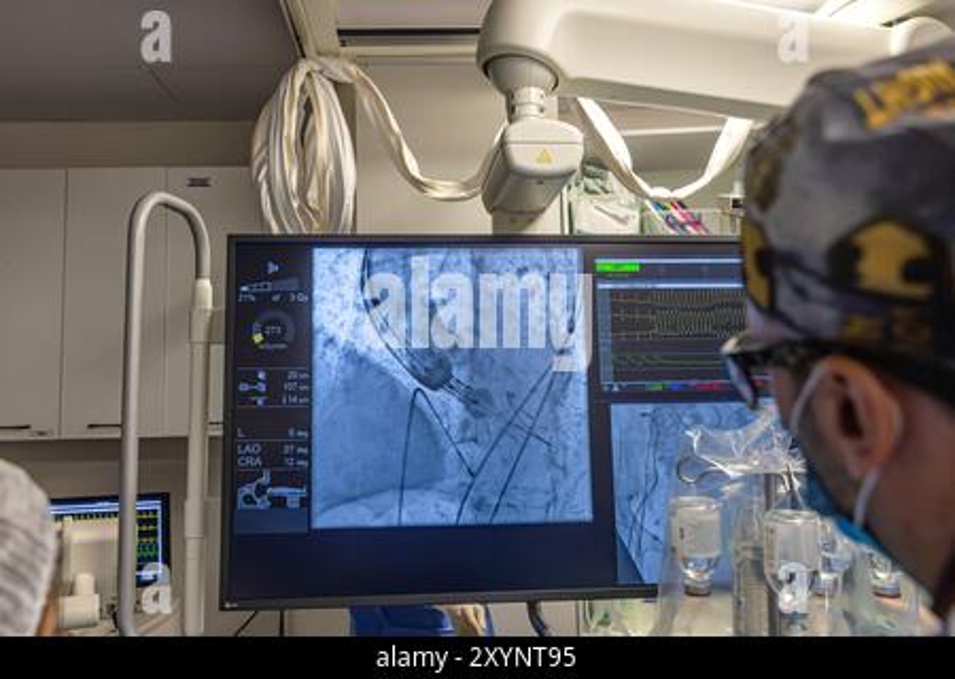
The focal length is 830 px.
Q1. At what distance from the camera does the monitor display frame near column 593, row 393 appear?
A1. Around 1.66m.

Q2. Depth reading at the medical monitor near column 463, row 414?
A2. 1.65m, roughly.

Q3. At what distance from the camera does the metal stand appear?
A3. Somewhere near 1.61m.

